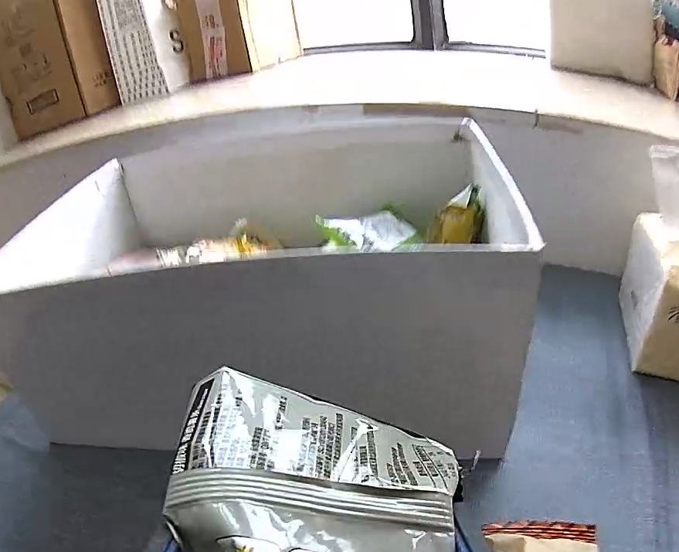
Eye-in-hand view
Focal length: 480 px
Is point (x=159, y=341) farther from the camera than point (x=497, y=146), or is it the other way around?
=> Point (x=497, y=146).
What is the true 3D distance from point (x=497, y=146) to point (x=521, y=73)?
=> 25.9 cm.
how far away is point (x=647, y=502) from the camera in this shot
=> 18.3 cm.
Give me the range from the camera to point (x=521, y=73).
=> 53.5 cm.
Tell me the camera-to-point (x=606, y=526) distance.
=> 17.8 cm.
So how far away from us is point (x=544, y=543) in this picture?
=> 16.1 cm.
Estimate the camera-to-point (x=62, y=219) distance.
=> 30.0 cm.
